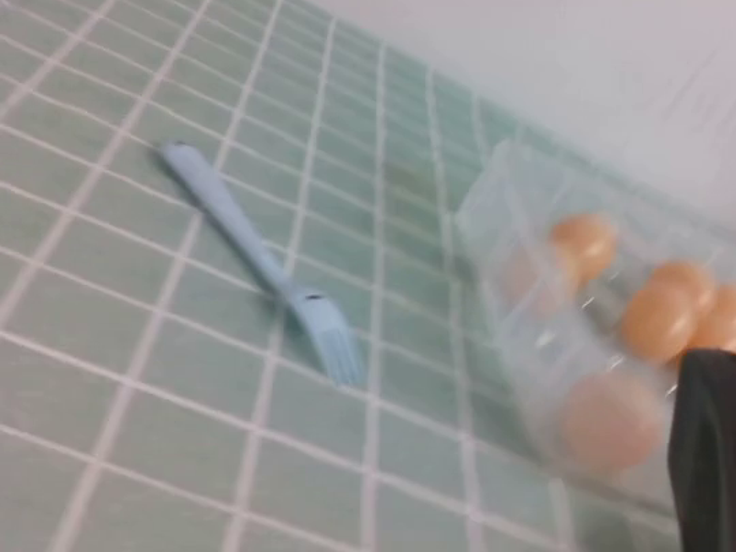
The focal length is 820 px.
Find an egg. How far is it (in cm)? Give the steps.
Position in the image: (658, 320)
Endpoints: (639, 354), (678, 289)
Size in the image = √((678 - 639)² + (354 - 289)²) = 76 px
Real size ≈ 4.7 cm
Distance from the camera = focal length · real size / size in the image = 820 · 4.7 / 76 = 50.7 cm
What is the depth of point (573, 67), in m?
0.77
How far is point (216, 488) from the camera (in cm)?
26.5
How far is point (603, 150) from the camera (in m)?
0.81
